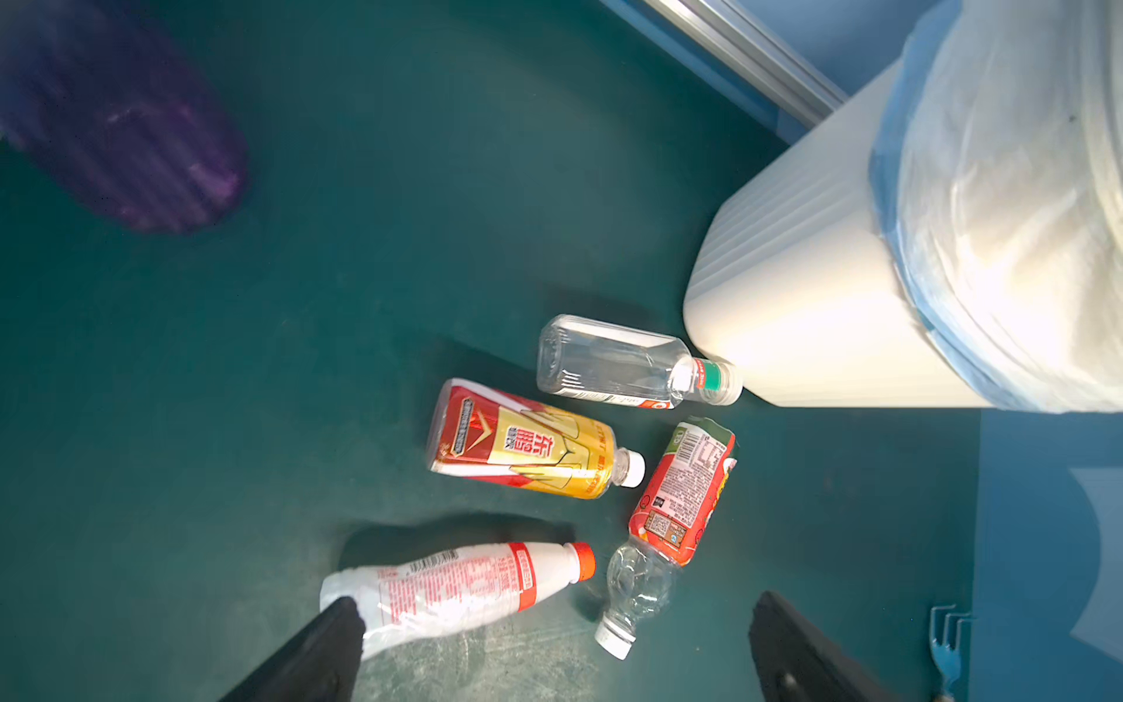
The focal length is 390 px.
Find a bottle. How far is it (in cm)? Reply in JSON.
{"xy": [602, 361], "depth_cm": 33.9}
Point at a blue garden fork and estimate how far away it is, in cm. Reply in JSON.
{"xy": [945, 651], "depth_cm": 53.6}
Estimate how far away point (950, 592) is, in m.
0.571
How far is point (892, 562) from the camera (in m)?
0.529
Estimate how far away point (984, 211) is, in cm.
18.9
